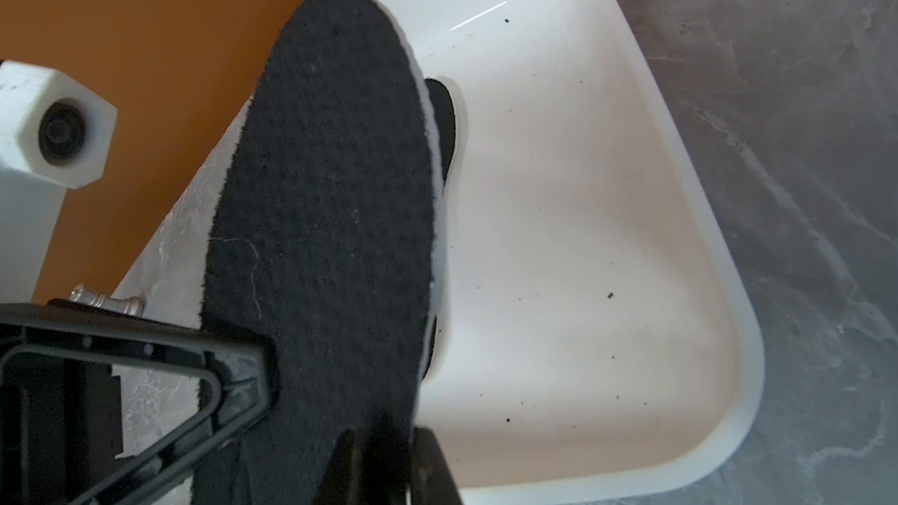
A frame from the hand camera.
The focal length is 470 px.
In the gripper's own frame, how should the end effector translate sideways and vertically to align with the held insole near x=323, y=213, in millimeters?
Go 16 mm to the left and 31 mm up.
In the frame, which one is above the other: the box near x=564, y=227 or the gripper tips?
The box near x=564, y=227 appears above the gripper tips in the frame.
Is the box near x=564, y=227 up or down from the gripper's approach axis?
In the gripper's own frame, the vertical direction toward the box near x=564, y=227 is down.
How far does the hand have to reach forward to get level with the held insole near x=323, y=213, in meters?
Roughly 0.038 m.
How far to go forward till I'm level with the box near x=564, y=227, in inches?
That'd be 7.6 in.
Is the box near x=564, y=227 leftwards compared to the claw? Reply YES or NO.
NO.
